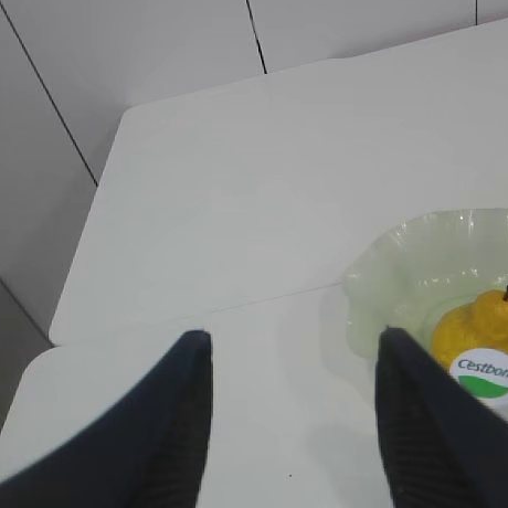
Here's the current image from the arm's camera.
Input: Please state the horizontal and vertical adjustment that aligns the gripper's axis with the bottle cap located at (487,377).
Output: Right: 8.7 centimeters / down: 7.5 centimeters.
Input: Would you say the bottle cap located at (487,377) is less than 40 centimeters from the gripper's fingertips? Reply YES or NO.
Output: YES.
